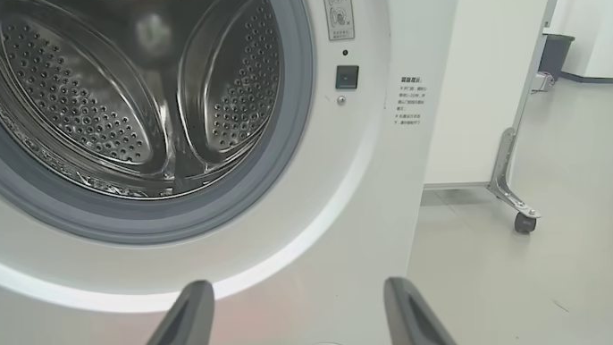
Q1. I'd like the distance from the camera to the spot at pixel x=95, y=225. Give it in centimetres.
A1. 44.1 cm

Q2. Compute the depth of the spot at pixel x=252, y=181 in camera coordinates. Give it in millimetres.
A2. 467 mm

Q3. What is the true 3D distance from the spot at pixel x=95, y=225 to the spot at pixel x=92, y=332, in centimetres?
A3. 13.1 cm

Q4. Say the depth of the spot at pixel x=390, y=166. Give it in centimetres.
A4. 47.8 cm

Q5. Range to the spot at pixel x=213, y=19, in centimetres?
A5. 70.2 cm

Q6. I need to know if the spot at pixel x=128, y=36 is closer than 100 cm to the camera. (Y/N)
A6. Y

